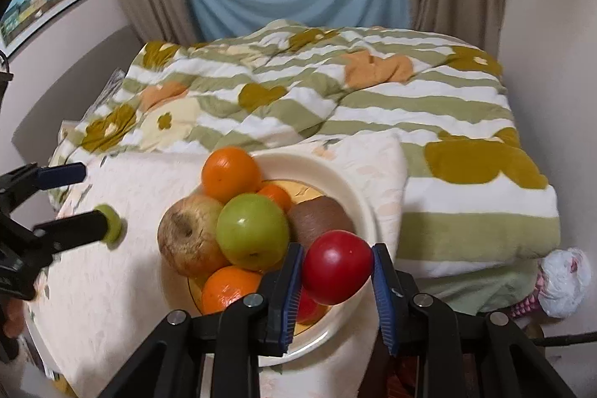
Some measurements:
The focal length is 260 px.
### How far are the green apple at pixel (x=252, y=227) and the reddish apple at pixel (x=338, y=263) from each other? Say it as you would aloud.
eight centimetres

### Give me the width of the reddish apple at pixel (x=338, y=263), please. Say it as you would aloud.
three centimetres

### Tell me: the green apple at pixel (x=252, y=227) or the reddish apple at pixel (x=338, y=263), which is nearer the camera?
the reddish apple

